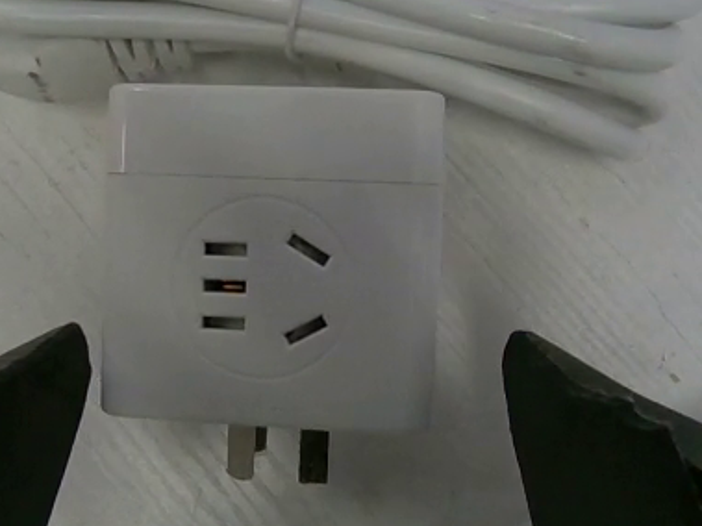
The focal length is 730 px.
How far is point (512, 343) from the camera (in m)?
0.143
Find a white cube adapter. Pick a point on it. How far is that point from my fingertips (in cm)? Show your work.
Where the fingertips would meet: pixel (294, 345), depth ≈ 14.9 cm
White cube adapter: pixel (269, 263), depth ≈ 12.3 cm
Forward = object depth − fingertip depth = 12.3 − 14.9 = -2.6 cm
Right of the fingertips ≈ -0.3 cm
Down from the fingertips ≈ -1.7 cm
Distance = √(forward² + right² + down²) = √((-2.6)² + (-0.3)² + (-1.7)²) = 3.1 cm
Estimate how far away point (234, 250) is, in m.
0.124
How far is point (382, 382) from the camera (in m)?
0.123
